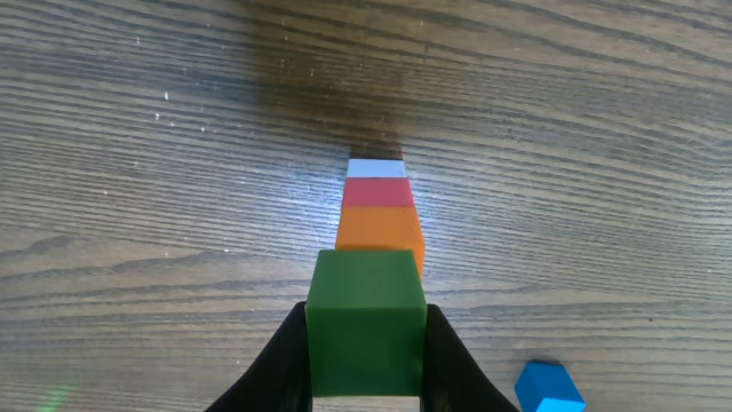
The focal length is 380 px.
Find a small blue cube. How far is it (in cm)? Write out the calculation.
Location: (549, 387)
Edge pixels: (515, 385), (574, 385)
Apparent span = 574 - 515 = 59 px
Real span: about 3.4 cm
Depth = focal length * real span / apparent span = 380 * 3.4 / 59 = 21.9 cm
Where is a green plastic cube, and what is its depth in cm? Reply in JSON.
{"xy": [365, 291], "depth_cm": 8.6}
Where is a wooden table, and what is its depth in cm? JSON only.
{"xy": [136, 172], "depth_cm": 18.0}
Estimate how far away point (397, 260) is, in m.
0.10
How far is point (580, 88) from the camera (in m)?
0.16
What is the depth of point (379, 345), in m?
0.08
